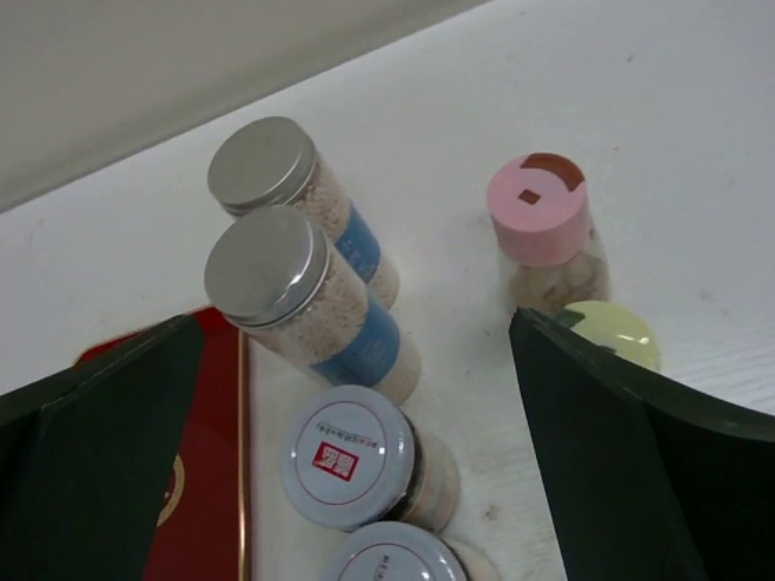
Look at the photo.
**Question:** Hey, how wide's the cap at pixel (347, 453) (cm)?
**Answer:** 6.1

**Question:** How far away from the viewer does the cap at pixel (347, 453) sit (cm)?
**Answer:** 23.8

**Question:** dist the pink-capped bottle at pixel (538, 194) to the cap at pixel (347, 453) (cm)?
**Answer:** 14.7

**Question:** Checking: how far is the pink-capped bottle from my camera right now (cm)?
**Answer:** 25.7

